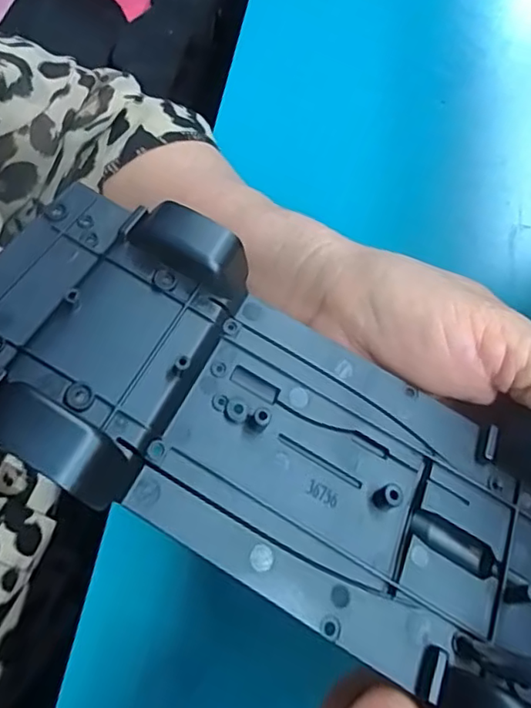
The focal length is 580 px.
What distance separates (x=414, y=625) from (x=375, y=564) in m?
0.015

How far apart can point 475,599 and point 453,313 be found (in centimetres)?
7.3

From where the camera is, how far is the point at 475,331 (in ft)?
0.585

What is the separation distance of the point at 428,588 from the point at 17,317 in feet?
0.423

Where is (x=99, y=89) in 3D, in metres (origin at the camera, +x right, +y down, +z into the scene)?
(-0.090, -0.142, 0.285)

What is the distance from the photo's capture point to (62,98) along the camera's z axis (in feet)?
0.898

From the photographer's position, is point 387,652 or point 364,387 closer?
point 387,652

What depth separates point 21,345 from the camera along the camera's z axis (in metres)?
0.162

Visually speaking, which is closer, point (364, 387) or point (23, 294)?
point (23, 294)

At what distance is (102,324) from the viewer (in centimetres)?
16.9

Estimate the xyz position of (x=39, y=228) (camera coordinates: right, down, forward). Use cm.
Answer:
(-6.9, -4.0, 17.4)

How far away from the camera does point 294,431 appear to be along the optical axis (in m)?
0.178

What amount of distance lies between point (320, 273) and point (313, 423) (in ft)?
0.172

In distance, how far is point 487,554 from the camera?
0.179 metres

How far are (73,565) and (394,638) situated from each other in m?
0.274

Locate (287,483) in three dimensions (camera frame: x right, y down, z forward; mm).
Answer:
(6, 30, 172)

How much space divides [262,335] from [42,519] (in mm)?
205

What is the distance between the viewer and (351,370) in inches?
7.36

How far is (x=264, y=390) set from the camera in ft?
0.590

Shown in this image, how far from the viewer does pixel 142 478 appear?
0.537 ft
